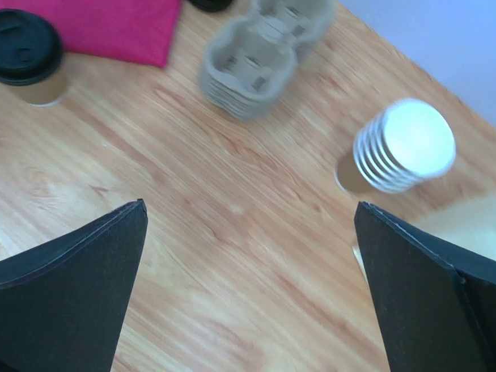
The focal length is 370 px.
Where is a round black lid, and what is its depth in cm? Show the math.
Pixel: (18, 46)
Edges: (2, 81), (34, 14)
Size in the image = sqrt((34 - 2)**2 + (81 - 14)**2) = 74 px
Physical size ~ 8.2 cm
Distance from the camera = focal length * physical size / size in the image = 370 * 8.2 / 74 = 41.0 cm
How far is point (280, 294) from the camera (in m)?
0.478
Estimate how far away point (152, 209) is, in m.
0.470
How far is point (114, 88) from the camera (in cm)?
50.3
